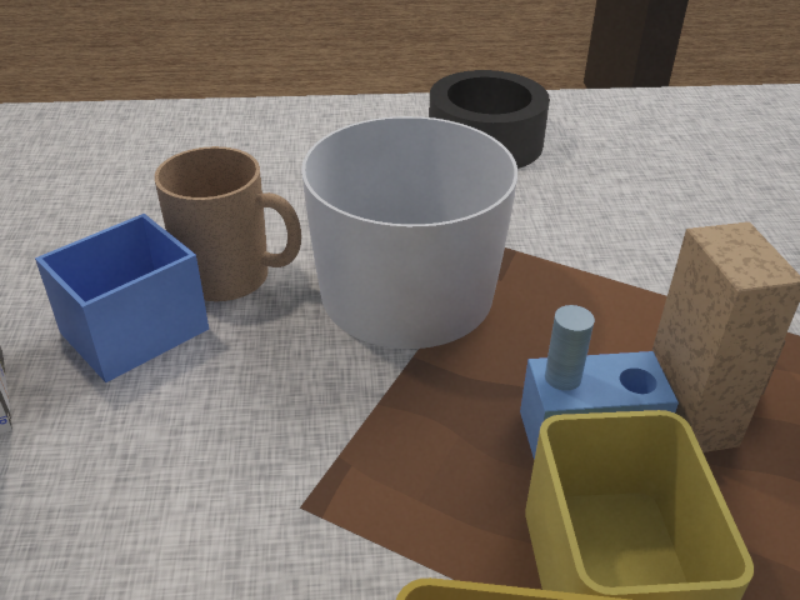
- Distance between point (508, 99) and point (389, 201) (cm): 22.2
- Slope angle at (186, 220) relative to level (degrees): 89
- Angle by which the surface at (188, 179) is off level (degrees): 89
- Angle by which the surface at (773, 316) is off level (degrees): 90
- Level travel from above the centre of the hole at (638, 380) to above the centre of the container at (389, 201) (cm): 18.6
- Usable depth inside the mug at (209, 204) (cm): 8.4
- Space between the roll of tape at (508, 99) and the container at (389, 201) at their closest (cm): 11.5
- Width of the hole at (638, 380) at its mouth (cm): 2.1
